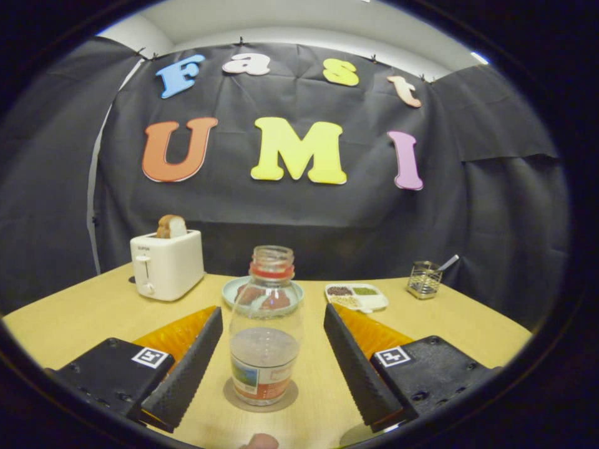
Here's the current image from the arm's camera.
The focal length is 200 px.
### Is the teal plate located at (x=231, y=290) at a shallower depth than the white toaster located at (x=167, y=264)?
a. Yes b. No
b.

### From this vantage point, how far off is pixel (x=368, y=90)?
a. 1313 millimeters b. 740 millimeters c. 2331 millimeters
b.

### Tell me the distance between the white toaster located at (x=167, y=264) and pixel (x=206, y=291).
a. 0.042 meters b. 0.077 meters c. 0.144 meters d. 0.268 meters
c.

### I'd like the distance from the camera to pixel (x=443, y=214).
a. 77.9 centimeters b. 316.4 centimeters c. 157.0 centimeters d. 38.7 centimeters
a.

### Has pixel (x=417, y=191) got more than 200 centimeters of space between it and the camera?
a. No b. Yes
a.

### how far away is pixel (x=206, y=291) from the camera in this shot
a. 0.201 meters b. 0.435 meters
b.

